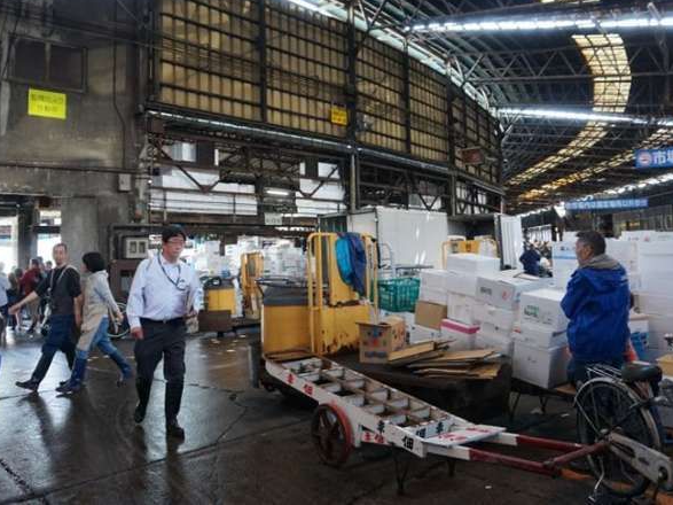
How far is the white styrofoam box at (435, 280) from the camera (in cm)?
679.3
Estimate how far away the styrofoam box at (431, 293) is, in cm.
677.7
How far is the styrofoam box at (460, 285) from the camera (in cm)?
626.6
